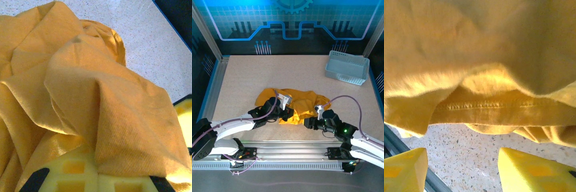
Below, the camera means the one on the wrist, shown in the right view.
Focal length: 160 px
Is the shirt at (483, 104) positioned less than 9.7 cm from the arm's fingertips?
yes
